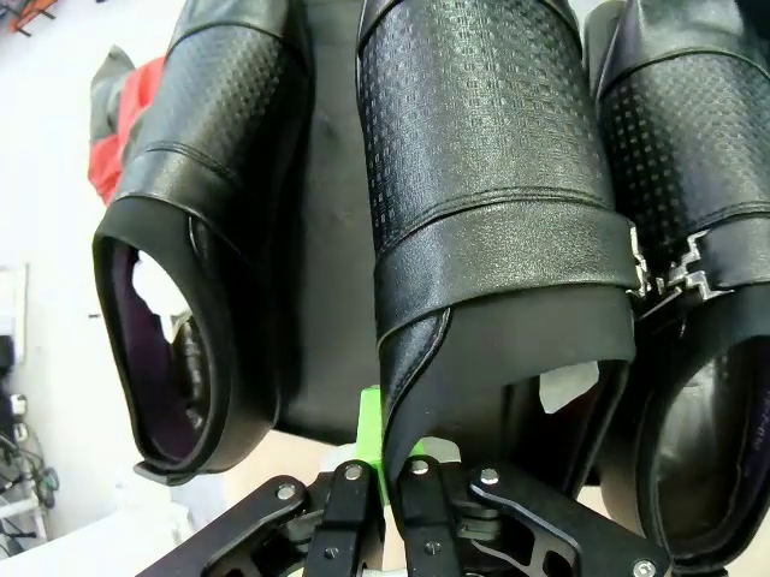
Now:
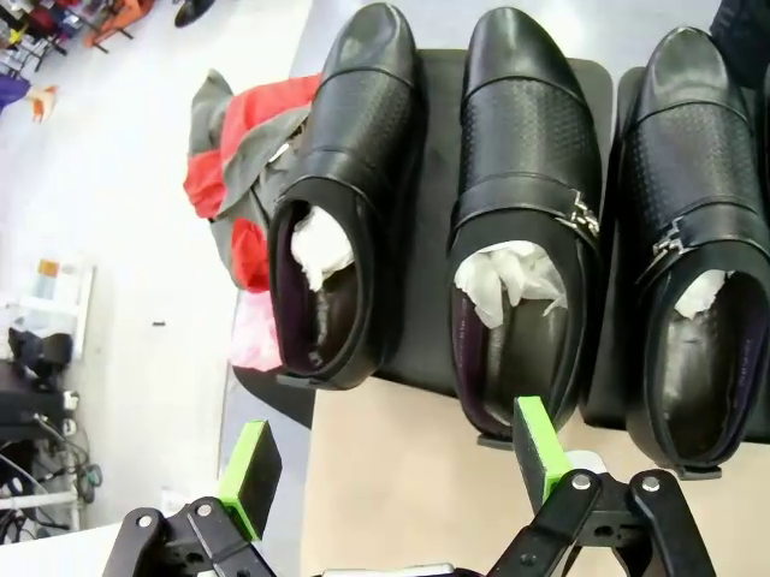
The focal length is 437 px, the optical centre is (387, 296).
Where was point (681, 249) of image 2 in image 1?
[706, 291]
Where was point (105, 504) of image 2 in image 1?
[65, 507]
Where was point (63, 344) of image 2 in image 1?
[5, 347]
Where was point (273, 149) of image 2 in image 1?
hidden
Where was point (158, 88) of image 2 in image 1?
[78, 67]
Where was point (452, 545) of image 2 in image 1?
out of view
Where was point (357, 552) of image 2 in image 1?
out of view
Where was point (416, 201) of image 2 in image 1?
[305, 198]
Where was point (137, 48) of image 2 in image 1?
[56, 29]
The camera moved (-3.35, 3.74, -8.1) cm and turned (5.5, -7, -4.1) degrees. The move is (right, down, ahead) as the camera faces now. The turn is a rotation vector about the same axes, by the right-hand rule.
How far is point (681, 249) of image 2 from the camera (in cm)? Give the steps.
Same point in image 1: (706, 291)
Lens distortion: too large to triangulate
Estimated depth: about 17.5 cm
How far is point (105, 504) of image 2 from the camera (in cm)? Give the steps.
Same point in image 1: (65, 507)
Lens distortion: too large to triangulate
Estimated depth: about 175.7 cm
